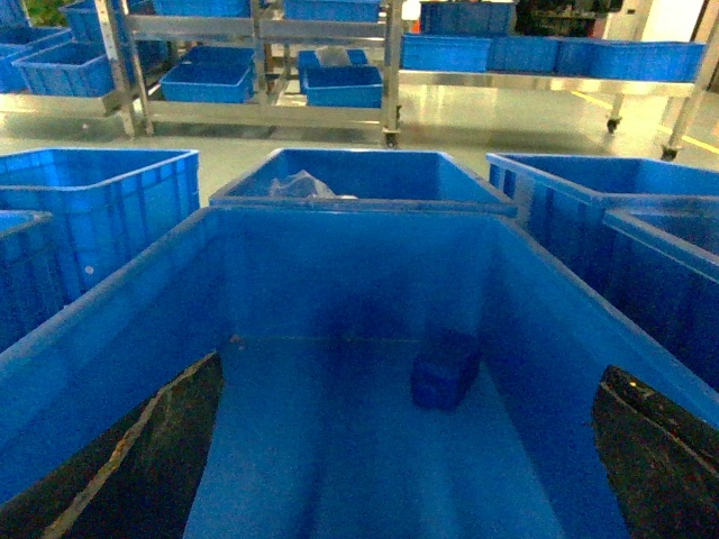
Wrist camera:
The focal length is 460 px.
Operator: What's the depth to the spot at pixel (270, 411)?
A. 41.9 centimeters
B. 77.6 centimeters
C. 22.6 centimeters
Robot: A. 41.9 centimeters
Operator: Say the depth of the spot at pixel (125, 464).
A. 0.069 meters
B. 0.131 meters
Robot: A. 0.069 meters
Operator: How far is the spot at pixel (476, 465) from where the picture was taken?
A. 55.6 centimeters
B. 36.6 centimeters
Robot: B. 36.6 centimeters
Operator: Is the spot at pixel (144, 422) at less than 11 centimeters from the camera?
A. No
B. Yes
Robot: B. Yes
